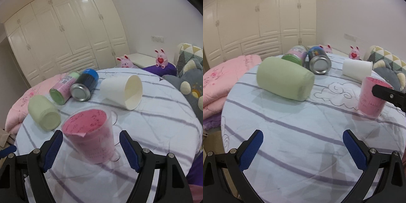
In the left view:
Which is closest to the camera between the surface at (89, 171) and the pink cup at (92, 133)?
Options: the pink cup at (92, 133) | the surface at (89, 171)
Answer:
the pink cup at (92, 133)
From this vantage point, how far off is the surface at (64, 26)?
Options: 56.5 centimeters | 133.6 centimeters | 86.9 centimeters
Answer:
133.6 centimeters
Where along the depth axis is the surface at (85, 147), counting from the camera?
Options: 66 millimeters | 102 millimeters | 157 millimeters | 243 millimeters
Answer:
102 millimeters
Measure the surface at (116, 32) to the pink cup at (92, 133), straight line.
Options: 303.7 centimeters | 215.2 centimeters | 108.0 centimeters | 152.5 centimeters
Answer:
215.2 centimeters
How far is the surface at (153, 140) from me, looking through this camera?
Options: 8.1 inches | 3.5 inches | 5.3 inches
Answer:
5.3 inches
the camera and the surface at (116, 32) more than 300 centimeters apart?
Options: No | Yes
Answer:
No
